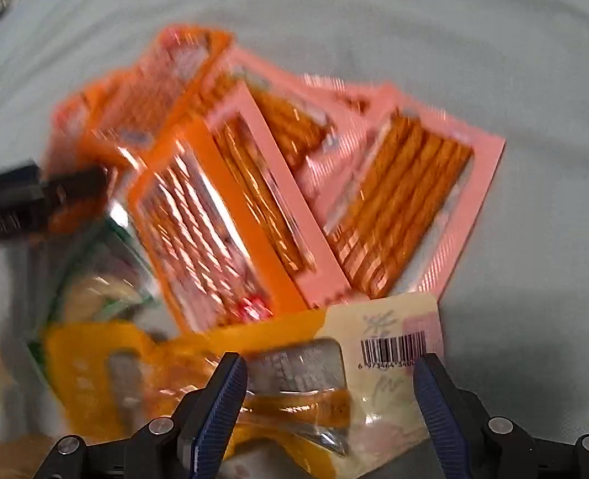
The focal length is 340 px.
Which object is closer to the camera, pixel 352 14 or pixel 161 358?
pixel 161 358

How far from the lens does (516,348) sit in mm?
115

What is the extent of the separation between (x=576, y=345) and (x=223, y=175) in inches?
6.93

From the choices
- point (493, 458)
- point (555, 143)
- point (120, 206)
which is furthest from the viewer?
point (120, 206)

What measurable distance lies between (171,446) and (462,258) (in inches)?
4.87

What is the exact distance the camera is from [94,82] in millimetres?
217

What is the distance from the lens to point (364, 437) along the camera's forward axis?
0.117 meters

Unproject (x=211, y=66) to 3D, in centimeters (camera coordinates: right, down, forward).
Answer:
(-5.1, -10.4, 18.6)

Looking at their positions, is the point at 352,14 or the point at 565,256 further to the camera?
the point at 352,14

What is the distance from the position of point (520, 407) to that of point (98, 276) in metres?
0.214

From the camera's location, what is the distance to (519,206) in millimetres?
131

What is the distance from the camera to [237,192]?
0.151 meters

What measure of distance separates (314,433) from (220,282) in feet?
0.243

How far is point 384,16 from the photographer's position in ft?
0.572

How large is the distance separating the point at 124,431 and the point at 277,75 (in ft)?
0.651

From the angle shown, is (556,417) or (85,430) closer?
(556,417)

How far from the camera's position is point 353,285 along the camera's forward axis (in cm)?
13.4

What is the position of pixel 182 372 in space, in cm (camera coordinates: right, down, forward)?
(-5.0, 5.6, 13.8)

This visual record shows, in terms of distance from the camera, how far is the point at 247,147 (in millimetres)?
154

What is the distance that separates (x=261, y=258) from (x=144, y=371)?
0.079 metres

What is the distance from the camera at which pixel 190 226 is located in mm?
154

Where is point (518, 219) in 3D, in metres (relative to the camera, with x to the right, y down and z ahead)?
(0.097, -0.011, 0.129)

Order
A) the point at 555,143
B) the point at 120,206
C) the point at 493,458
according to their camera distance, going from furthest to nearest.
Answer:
1. the point at 120,206
2. the point at 555,143
3. the point at 493,458
